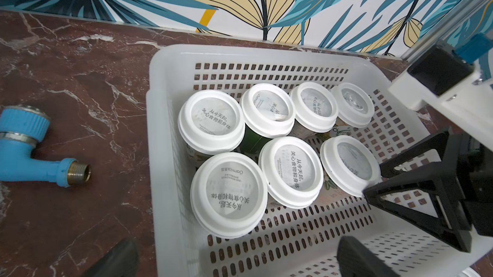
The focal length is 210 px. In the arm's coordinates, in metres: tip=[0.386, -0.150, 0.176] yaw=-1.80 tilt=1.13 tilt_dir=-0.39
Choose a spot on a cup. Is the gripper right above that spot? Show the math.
Cup: pixel (228, 190)
Spot straight below the gripper: (188, 270)
Error right in the image ≈ 0.019 m
Error up in the image ≈ 0.054 m
Image right, in the arm's axes = (cos(yaw), sin(yaw)) = (cos(-1.80), sin(-1.80)) = (-0.227, -0.974)
Image up, in the arm's axes = (-sin(yaw), cos(yaw)) = (0.974, -0.227)
Move = error right × image right + error up × image up = 0.019 × (-0.227, -0.974) + 0.054 × (0.974, -0.227) = (0.048, -0.031) m
New position = tip + move = (0.386, -0.150) + (0.048, -0.031) = (0.434, -0.181) m
Length of the move = √(0.048² + (-0.031)²) = 0.057 m
Lined up (within 0.02 m)? 0.057 ≥ 0.02, so no
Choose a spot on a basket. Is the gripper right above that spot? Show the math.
Basket: pixel (272, 271)
Spot straight below the gripper: (188, 270)
Error right in the image ≈ 0.092 m
Error up in the image ≈ 0.000 m
Image right, in the arm's axes = (cos(yaw), sin(yaw)) = (cos(-1.80), sin(-1.80)) = (-0.227, -0.974)
Image up, in the arm's axes = (-sin(yaw), cos(yaw)) = (0.974, -0.227)
Move = error right × image right + error up × image up = 0.092 × (-0.227, -0.974) + 0.000 × (0.974, -0.227) = (-0.021, -0.090) m
New position = tip + move = (0.386, -0.150) + (-0.021, -0.090) = (0.365, -0.240) m
Length of the move = √((-0.021)² + (-0.090)²) = 0.092 m
Lined up (within 0.02 m)? 0.092 ≥ 0.02, so no
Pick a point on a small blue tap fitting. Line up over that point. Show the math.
Small blue tap fitting: pixel (22, 126)
Spot straight below the gripper: (188, 270)
Error right in the image ≈ -0.184 m
Error up in the image ≈ 0.108 m
Image right, in the arm's axes = (cos(yaw), sin(yaw)) = (cos(-1.80), sin(-1.80)) = (-0.227, -0.974)
Image up, in the arm's axes = (-sin(yaw), cos(yaw)) = (0.974, -0.227)
Move = error right × image right + error up × image up = -0.184 × (-0.227, -0.974) + 0.108 × (0.974, -0.227) = (0.147, 0.155) m
New position = tip + move = (0.386, -0.150) + (0.147, 0.155) = (0.533, 0.005) m
Length of the move = √(0.147² + 0.155²) = 0.214 m
Lined up already (within 0.02 m)? 0.214 ≥ 0.02, so no
